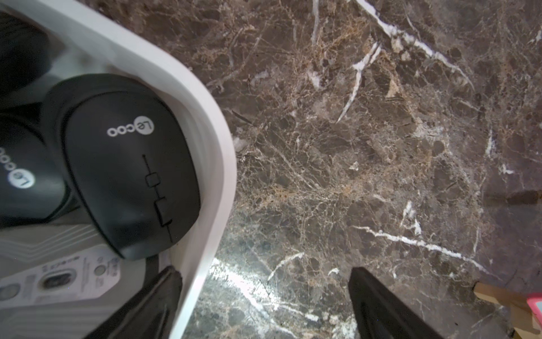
* **the black mouse at (123, 175) lateral offset from the fingertips:** left by 7.1 cm
* **the black mouse at (123, 175) vertical alignment error from the tool axis, hand camera:** up by 4.2 cm
* **Euclidean distance to the storage box at (205, 117) from fingertips:** 7.7 cm
